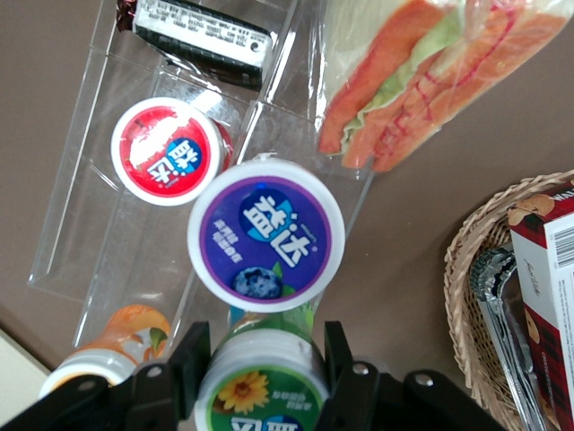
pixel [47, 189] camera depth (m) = 0.342
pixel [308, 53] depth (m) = 0.212
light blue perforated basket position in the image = No light blue perforated basket in view
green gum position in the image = [259, 381]
